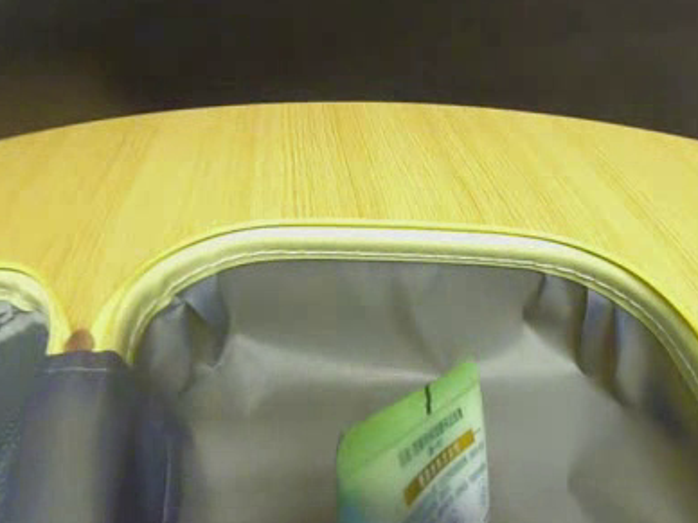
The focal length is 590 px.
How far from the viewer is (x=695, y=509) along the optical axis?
154 millimetres

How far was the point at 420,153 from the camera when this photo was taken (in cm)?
44.3

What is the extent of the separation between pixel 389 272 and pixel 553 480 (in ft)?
0.37

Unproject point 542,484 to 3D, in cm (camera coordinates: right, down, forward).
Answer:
(7.1, 9.1, 18.5)

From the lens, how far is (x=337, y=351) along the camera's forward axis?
0.762 feet

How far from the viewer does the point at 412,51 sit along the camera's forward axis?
18.22 inches

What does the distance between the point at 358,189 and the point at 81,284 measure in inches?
7.64

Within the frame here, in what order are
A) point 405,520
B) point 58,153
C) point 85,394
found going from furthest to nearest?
point 58,153, point 85,394, point 405,520

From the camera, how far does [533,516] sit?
0.571ft

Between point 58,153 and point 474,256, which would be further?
point 58,153

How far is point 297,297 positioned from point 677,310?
0.489ft

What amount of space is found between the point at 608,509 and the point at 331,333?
13.5 cm

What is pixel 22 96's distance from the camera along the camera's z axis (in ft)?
1.42

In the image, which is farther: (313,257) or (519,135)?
(519,135)

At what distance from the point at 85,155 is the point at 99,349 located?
30.8 cm

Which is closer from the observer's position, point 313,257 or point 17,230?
point 313,257

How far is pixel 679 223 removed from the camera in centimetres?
39.1

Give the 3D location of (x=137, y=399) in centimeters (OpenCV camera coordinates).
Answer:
(-7.0, 4.7, 17.2)

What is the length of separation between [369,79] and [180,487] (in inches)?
16.32

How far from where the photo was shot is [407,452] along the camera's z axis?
3.54 inches

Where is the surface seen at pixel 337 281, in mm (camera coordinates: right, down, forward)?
(-5, 9, 227)

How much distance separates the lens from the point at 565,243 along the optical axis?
0.725 feet

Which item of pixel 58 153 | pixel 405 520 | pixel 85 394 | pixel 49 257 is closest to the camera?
pixel 405 520
